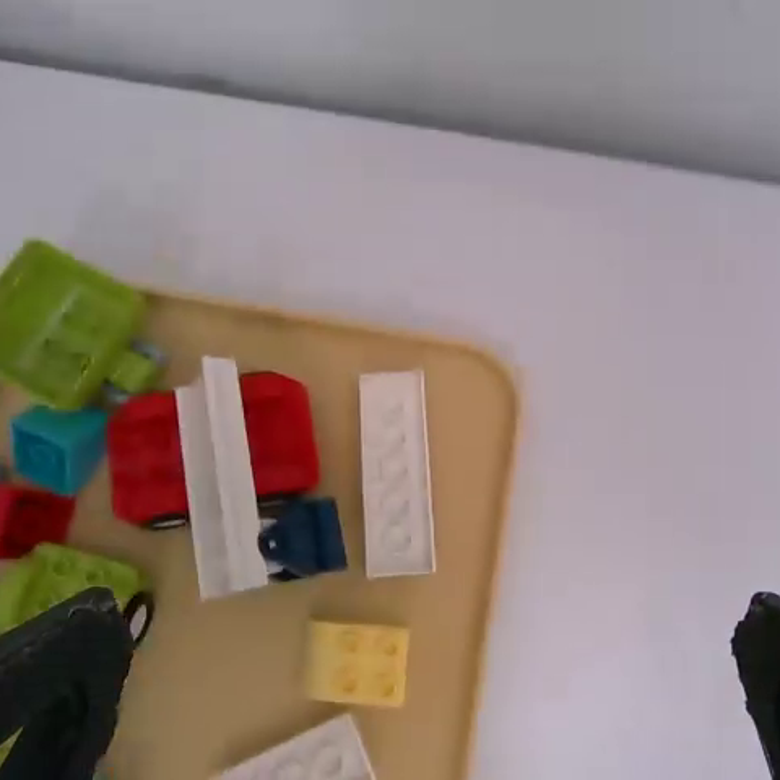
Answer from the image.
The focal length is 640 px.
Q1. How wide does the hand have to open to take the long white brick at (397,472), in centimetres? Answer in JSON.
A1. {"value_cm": 3.2}

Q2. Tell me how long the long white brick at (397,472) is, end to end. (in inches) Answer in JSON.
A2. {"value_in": 3.8}

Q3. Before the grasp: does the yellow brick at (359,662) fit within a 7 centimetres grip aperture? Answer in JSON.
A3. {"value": true}

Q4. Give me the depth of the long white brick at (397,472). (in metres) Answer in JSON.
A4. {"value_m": 0.302}

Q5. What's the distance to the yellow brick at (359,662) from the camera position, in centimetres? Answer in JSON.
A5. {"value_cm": 27.2}

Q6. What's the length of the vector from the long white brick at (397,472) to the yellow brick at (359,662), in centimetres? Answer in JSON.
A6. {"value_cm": 8.5}

